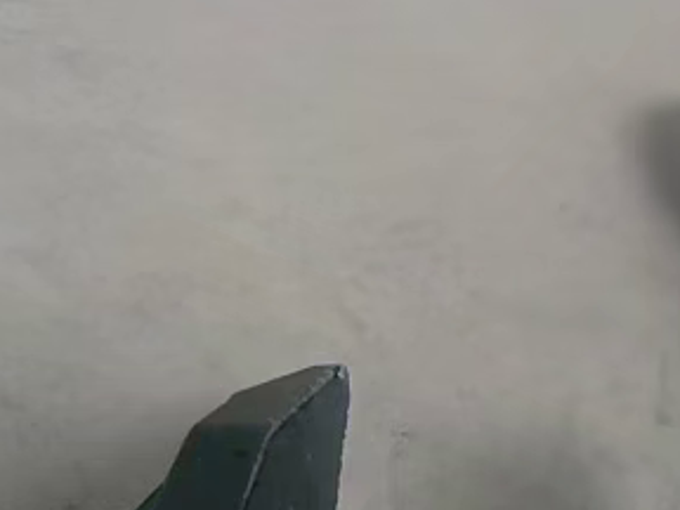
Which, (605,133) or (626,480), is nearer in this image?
(626,480)

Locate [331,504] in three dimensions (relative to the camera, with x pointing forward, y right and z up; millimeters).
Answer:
(99, -1, -27)

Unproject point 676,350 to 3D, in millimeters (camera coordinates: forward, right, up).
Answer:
(153, 57, -16)

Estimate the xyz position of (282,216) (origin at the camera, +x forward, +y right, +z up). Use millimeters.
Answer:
(149, -9, 6)

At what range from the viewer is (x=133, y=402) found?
0.390 ft

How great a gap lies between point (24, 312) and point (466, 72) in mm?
105

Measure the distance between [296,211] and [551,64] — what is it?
3.30 inches

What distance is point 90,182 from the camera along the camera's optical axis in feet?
0.469

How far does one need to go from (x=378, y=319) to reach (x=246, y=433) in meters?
0.063

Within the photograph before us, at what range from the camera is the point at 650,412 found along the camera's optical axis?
0.141 meters

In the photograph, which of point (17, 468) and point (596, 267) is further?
point (596, 267)

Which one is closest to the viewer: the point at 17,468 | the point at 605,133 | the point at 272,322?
the point at 17,468

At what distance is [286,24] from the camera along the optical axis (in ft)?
0.609

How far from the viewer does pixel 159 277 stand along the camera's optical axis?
0.134 meters

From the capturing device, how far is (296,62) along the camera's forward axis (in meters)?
0.178

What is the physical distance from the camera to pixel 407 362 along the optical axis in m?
0.135

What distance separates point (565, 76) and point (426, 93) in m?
0.039

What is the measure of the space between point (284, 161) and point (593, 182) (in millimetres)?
62

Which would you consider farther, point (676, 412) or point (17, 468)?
point (676, 412)

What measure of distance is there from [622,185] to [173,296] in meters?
0.095

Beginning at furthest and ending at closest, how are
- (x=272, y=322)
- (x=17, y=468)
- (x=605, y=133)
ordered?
(x=605, y=133) → (x=272, y=322) → (x=17, y=468)

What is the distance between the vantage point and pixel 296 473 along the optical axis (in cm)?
8.5

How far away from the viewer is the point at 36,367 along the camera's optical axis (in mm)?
119
